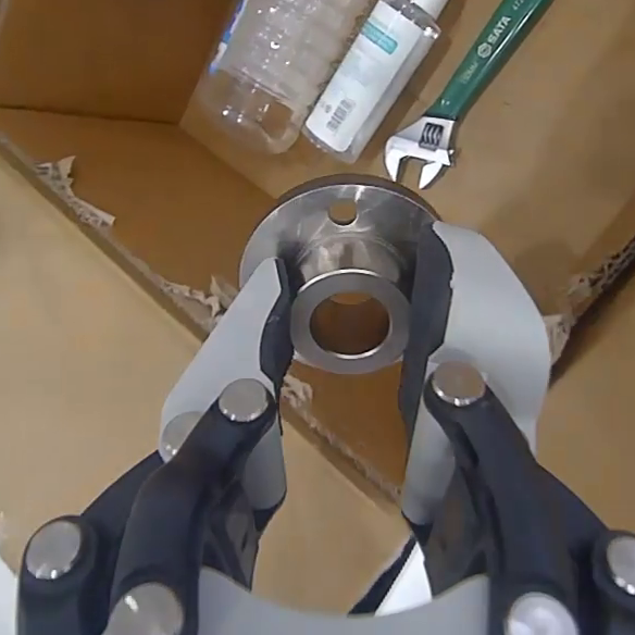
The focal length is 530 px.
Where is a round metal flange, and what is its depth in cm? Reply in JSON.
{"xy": [344, 237], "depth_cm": 12.7}
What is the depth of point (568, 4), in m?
0.268
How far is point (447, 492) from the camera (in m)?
0.082
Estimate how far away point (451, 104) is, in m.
0.298
